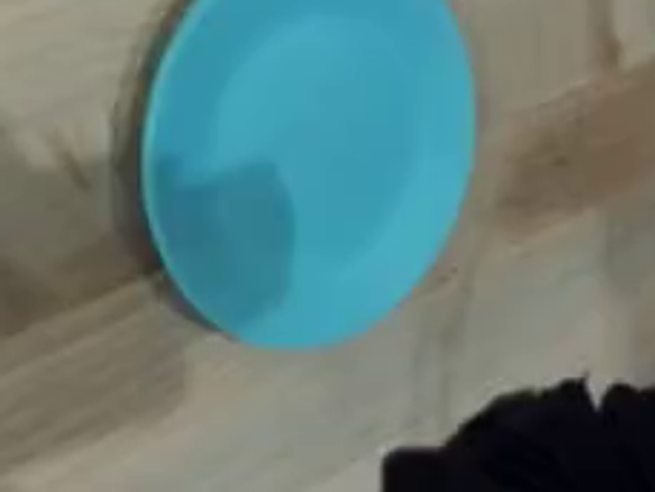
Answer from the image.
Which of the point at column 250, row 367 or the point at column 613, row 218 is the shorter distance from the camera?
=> the point at column 250, row 367
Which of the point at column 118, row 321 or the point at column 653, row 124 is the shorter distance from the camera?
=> the point at column 118, row 321
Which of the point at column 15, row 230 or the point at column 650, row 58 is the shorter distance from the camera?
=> the point at column 15, row 230
